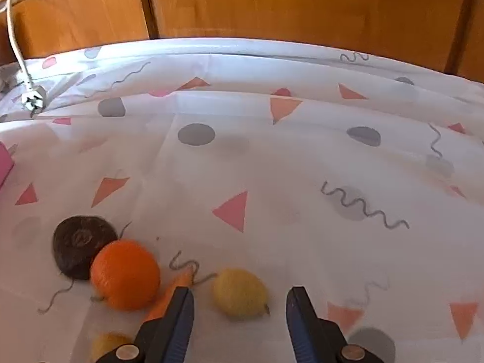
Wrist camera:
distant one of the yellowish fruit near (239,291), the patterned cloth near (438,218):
the patterned cloth
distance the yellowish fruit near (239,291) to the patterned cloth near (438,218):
150 millimeters
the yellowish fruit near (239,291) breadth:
28 millimeters
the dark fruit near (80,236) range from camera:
165 millimeters
